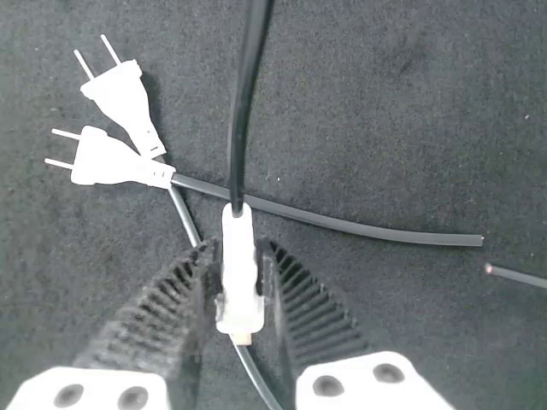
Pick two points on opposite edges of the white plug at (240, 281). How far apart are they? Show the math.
Actual size: about 4.1 cm
Endpoints: (240, 216), (240, 344)
Size in the image = 344 - 216 = 128 px
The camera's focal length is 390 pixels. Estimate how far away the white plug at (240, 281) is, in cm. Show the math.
Distance = focal length * actual size / size in the image = 390 * 4.1 / 128 = 12.5 cm
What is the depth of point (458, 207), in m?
0.16
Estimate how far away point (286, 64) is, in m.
0.17
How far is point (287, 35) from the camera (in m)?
0.17
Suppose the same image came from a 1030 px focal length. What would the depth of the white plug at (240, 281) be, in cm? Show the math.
Distance = focal length * actual size / size in the image = 1030 * 4.1 / 128 = 33.0 cm
